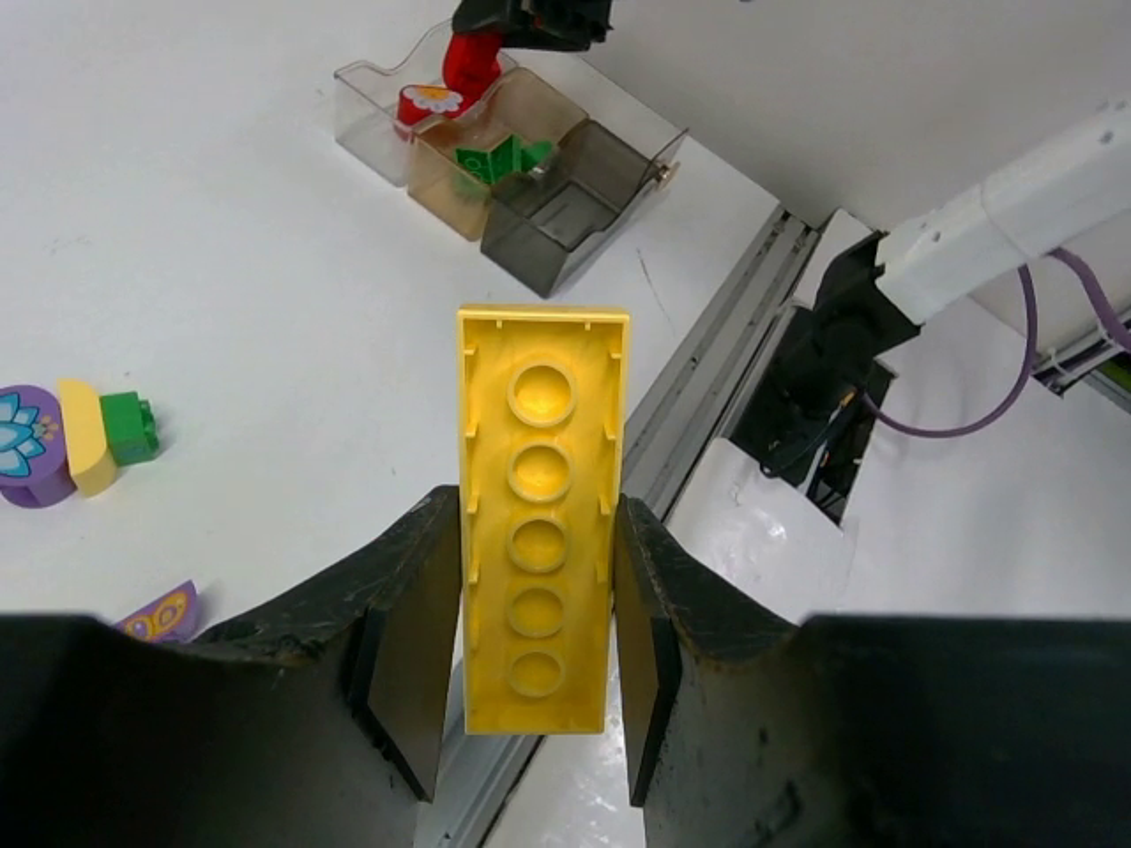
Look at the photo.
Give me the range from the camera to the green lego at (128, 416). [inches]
15.6

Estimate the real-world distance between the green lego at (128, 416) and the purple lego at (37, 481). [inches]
2.2

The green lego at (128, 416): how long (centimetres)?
4.0

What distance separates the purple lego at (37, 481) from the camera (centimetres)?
36.4

